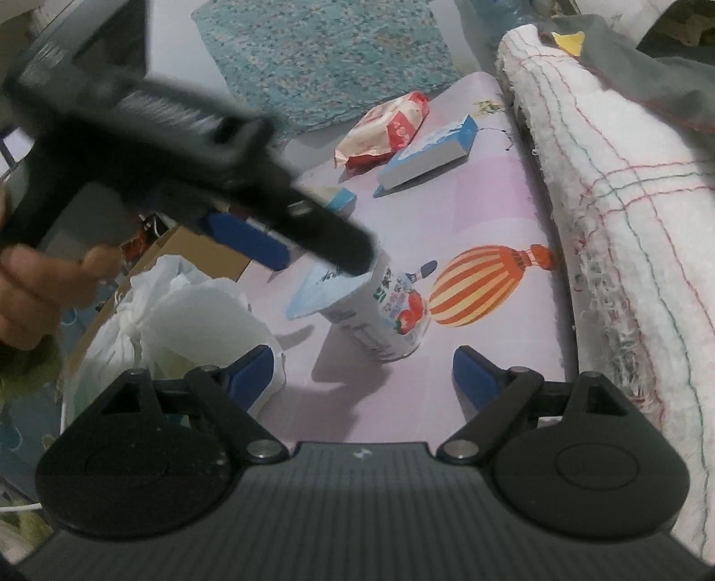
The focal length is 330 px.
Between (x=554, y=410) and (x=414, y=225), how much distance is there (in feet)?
0.74

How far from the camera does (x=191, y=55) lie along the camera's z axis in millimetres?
1458

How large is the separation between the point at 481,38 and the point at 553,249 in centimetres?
155.3

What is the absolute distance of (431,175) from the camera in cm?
33.4

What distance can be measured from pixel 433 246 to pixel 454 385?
0.12 metres

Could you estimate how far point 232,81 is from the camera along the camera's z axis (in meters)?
1.63

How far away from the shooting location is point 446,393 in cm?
16.2

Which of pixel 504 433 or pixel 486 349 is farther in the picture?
pixel 486 349

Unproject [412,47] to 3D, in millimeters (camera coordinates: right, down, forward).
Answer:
(240, -1100, 1334)

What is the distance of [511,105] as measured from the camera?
1.157 ft

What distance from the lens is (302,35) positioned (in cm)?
138.9

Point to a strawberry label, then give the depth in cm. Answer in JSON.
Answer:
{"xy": [384, 313], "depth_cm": 17.3}

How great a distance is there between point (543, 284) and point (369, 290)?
101 millimetres

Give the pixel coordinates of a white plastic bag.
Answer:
(188, 322)

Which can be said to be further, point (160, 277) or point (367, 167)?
point (367, 167)

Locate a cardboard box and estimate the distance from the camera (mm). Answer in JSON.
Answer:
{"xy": [192, 250], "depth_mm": 422}

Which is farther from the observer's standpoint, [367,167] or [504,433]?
[367,167]

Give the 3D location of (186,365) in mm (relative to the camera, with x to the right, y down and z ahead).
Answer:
(-129, 66, 217)

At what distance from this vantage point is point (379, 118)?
461 millimetres

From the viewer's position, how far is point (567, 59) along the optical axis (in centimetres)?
22.5
